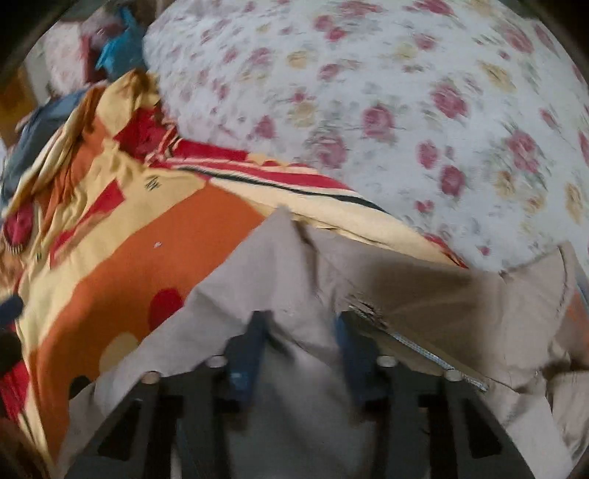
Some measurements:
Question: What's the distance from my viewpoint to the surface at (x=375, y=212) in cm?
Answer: ~16.1 centimetres

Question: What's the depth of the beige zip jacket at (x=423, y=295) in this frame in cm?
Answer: ~10.7 centimetres

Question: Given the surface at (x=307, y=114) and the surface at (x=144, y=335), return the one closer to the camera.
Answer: the surface at (x=144, y=335)

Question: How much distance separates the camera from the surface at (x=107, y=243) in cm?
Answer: ~16.0 centimetres

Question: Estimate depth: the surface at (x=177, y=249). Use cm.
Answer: ~16.0 centimetres

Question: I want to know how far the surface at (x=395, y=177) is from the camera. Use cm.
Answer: ~14.6 centimetres

